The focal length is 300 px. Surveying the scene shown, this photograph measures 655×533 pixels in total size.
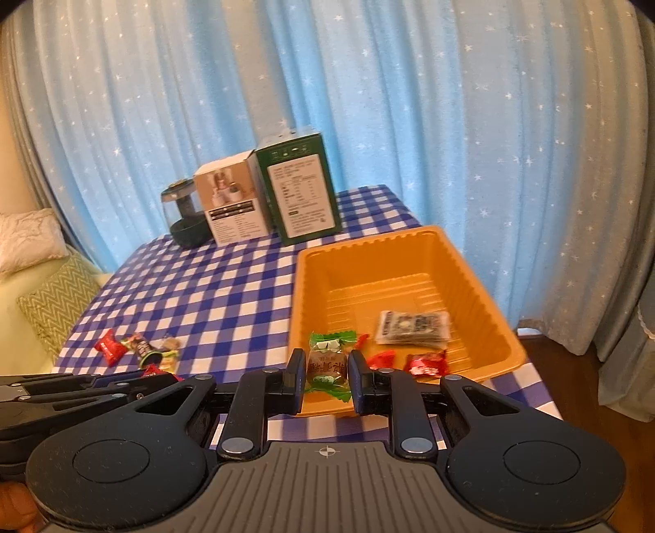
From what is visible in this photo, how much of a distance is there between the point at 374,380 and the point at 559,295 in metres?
1.268

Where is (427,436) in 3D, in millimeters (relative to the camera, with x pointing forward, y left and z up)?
(60, -23, -34)

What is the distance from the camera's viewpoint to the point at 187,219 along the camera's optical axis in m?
0.708

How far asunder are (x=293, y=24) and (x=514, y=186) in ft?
2.549

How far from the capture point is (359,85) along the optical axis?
0.662m

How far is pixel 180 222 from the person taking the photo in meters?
0.710

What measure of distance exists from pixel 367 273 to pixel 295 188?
0.224m

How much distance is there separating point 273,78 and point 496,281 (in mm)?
922

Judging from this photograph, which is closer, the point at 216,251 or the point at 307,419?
the point at 307,419

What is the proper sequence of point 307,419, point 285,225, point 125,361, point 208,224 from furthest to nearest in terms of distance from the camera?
point 208,224, point 285,225, point 125,361, point 307,419

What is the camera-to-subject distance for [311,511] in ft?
0.132

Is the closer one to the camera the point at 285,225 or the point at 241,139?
the point at 285,225

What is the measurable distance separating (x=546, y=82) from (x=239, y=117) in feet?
3.086

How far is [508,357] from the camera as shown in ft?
0.756

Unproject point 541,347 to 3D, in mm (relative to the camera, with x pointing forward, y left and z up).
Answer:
(1081, -939, -275)

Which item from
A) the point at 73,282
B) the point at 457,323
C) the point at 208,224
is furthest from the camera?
the point at 73,282

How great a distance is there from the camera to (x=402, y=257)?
445 millimetres

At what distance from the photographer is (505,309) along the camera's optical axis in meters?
0.993

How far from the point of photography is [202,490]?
0.043m

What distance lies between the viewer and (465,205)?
83.6 centimetres

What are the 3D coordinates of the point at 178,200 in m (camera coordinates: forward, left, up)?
(0.684, 0.371, 0.209)

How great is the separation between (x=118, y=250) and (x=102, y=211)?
0.722ft
